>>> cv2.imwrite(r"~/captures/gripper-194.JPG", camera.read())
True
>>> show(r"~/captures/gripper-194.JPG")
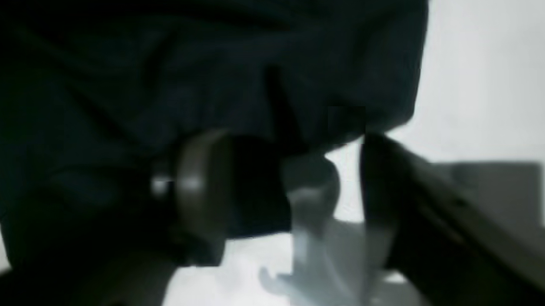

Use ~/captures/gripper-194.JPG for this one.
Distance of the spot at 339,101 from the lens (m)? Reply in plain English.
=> The distance from the camera to the spot at 339,101 comes out to 0.133 m.
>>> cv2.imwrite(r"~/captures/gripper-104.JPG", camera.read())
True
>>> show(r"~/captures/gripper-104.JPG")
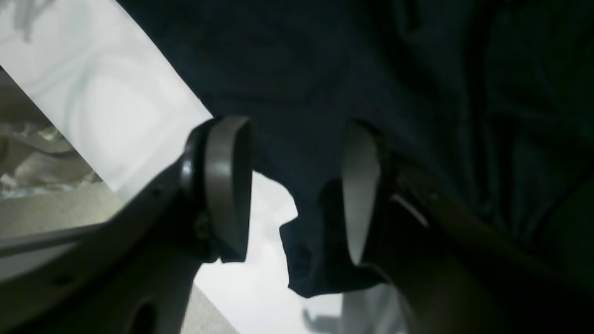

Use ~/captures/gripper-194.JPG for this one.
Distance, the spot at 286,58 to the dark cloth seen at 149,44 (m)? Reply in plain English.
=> The dark cloth seen at 149,44 lies at a distance from the spot at 286,58 of about 0.072 m.
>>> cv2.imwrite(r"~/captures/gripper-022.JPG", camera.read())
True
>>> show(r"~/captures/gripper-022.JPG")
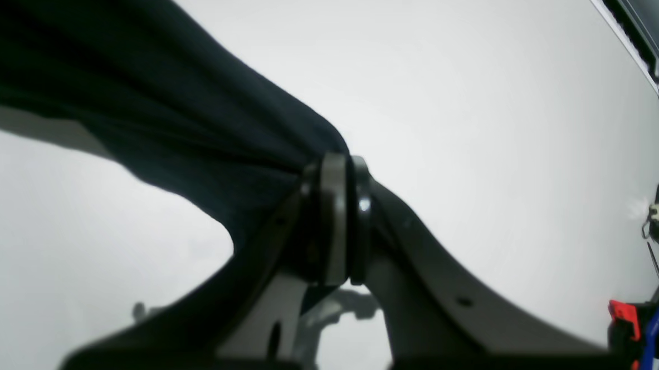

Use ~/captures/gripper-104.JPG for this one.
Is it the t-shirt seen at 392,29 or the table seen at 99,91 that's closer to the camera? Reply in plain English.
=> Checking the t-shirt seen at 392,29 against the table seen at 99,91, the one with less depth is the t-shirt.
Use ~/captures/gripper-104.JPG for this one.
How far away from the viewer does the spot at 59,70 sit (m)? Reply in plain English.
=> The distance from the camera to the spot at 59,70 comes out to 0.312 m.
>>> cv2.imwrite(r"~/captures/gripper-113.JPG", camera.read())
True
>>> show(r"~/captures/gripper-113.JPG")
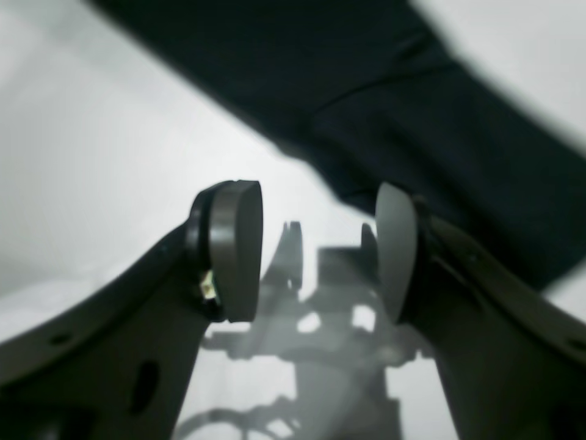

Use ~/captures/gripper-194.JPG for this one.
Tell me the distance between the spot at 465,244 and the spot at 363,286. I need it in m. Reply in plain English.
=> As the crow flies, the spot at 465,244 to the spot at 363,286 is 0.108 m.
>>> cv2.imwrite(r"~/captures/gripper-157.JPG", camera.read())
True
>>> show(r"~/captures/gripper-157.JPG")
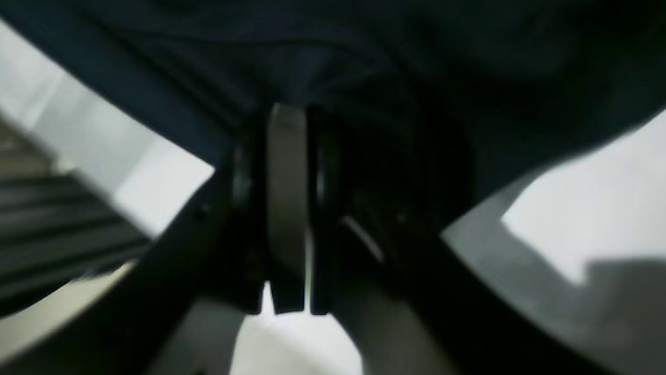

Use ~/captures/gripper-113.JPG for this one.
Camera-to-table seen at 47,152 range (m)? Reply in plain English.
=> The range from the camera to the table seen at 47,152 is 0.210 m.
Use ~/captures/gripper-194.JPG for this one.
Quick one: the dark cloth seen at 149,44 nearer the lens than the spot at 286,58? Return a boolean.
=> false
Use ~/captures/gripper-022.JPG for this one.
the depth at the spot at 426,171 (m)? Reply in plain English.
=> The camera sees the spot at 426,171 at a depth of 0.237 m.
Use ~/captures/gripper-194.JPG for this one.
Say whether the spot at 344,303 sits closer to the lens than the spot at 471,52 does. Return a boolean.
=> false
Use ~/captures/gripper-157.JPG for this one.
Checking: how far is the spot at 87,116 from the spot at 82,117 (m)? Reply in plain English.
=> The spot at 87,116 and the spot at 82,117 are 0.004 m apart.
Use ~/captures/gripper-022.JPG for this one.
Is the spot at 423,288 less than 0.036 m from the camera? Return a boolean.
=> false
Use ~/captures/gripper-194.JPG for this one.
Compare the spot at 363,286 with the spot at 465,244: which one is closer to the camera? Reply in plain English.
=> Of the spot at 363,286 and the spot at 465,244, the camera is closer to the spot at 465,244.
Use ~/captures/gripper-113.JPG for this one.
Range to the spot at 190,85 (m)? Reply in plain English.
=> The camera is separated from the spot at 190,85 by 0.206 m.
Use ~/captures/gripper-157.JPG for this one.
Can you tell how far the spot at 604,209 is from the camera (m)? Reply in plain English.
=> The camera depth at the spot at 604,209 is 0.218 m.
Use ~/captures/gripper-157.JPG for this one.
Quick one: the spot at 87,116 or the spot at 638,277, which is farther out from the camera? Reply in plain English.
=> In terms of distance to the camera, between the spot at 638,277 and the spot at 87,116 the larger belongs to the spot at 87,116.
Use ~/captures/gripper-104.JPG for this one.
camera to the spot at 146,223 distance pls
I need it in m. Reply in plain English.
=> Seen from the camera, the spot at 146,223 lies at a depth of 0.072 m.
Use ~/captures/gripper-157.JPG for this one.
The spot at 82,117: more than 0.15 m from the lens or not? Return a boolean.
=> true
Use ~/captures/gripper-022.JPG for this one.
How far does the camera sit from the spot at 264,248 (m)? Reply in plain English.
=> The spot at 264,248 has a depth from the camera of 0.075 m.
